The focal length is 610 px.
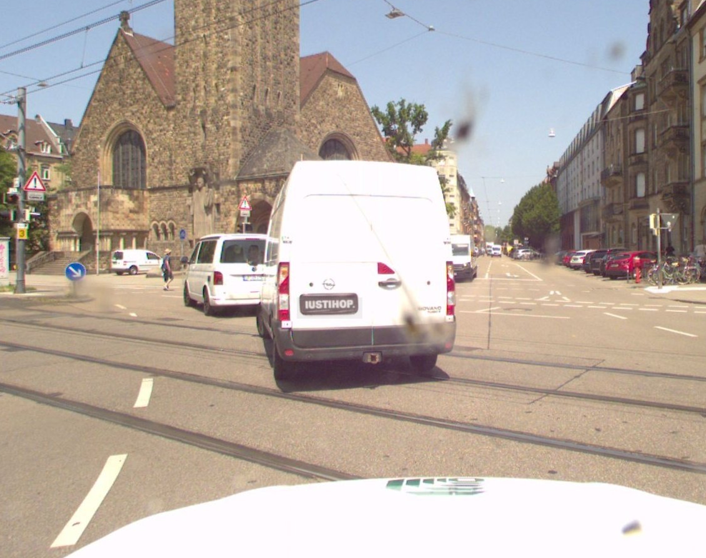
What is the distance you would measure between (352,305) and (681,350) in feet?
17.8

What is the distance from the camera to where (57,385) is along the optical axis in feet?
24.8

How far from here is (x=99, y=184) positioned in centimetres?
5651

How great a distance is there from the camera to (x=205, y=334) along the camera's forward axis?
11660 millimetres

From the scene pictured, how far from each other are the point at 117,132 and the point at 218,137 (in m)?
13.5

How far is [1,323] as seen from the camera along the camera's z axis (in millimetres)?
14512

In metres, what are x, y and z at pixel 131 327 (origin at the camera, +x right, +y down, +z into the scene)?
(-4.39, 0.94, 13.02)

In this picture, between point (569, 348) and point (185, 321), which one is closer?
point (569, 348)

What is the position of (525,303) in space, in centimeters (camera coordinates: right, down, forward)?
(530, 72, 1791)

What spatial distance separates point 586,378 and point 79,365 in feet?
21.8

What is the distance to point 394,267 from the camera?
6593mm

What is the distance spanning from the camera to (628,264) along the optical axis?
2994 cm

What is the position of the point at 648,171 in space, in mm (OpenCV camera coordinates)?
(24038, -8591, 46250)

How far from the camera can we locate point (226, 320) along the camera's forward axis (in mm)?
14127

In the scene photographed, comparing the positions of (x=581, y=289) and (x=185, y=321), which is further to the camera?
(x=581, y=289)

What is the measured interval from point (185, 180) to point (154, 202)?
416cm

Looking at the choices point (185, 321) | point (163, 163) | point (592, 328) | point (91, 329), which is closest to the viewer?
point (592, 328)

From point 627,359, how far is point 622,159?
52323 millimetres

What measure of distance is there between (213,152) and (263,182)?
5.84 metres

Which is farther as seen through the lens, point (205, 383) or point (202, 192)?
point (202, 192)

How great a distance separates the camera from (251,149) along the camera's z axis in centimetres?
4720

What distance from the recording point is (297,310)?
6.48m

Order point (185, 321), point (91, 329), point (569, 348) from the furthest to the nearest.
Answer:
1. point (185, 321)
2. point (91, 329)
3. point (569, 348)
